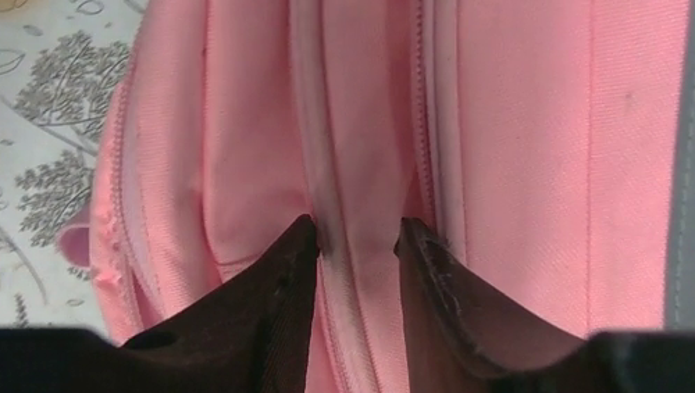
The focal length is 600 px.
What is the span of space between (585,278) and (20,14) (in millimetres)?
195

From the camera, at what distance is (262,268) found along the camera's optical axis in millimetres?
108

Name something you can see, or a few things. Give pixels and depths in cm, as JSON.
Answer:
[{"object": "bag", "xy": [546, 25], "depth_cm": 14.0}]

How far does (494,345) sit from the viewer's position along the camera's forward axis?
0.074 meters

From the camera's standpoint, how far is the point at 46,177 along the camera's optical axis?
0.217 m

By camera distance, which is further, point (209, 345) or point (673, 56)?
point (673, 56)

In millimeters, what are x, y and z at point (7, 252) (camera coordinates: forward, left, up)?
(228, 127, -20)

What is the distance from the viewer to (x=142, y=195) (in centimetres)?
14.4

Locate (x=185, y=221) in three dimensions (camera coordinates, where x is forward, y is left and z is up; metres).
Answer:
(0.145, 0.039, -0.006)

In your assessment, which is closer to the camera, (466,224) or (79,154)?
(466,224)

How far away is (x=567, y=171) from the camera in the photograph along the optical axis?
14.7cm

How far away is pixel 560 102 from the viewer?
144 mm

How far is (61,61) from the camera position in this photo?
204mm

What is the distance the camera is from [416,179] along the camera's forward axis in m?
0.144

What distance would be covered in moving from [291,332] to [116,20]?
0.146m

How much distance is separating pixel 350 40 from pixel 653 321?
10.3 centimetres

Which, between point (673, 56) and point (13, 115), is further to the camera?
point (13, 115)

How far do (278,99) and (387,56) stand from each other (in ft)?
0.092
